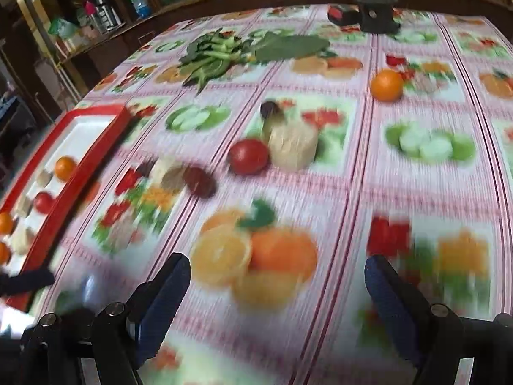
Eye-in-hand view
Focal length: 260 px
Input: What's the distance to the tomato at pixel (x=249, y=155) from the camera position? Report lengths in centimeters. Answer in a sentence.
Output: The tomato at pixel (x=249, y=155) appears at a camera distance of 18.9 cm.
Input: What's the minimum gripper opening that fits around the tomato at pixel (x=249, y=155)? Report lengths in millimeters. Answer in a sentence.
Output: Edge to edge, the tomato at pixel (x=249, y=155) spans 30 mm.
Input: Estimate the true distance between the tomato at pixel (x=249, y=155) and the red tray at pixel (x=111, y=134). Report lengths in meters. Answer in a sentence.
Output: distance from the tomato at pixel (x=249, y=155) to the red tray at pixel (x=111, y=134) is roughly 0.201 m
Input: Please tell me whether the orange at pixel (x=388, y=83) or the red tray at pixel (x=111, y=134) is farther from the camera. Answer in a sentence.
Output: Checking the orange at pixel (x=388, y=83) against the red tray at pixel (x=111, y=134), the farther from the camera turns out to be the red tray.
